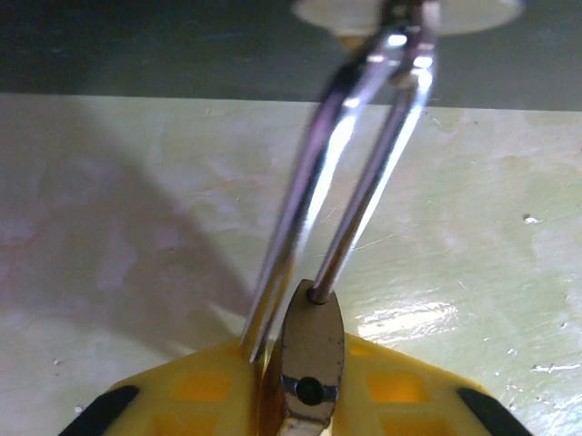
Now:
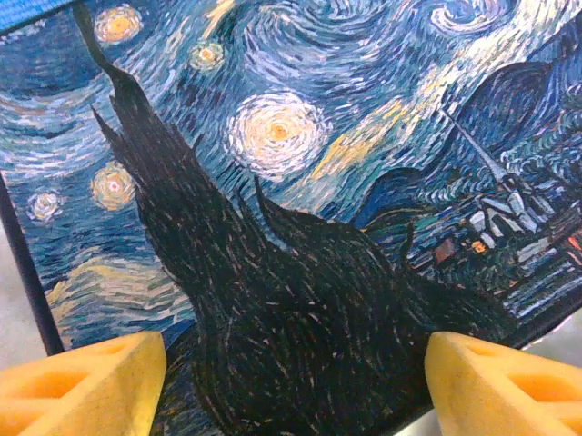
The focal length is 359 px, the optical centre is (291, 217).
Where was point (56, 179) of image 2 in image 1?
out of view
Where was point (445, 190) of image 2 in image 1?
out of view
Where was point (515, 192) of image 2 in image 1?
out of view
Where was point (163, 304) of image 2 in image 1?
out of view
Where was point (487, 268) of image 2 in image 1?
out of view
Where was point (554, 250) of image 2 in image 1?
out of view
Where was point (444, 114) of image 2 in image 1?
out of view
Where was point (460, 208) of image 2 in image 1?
out of view
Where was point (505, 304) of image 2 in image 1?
out of view
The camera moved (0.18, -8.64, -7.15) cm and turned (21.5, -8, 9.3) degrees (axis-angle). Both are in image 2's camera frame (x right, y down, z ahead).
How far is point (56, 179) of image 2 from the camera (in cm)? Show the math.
In image 1: out of view, so can't triangulate
Depth by eye ≈ 12.7 cm
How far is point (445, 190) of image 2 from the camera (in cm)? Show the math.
In image 1: out of view, so can't triangulate
Depth by eye ≈ 11.5 cm
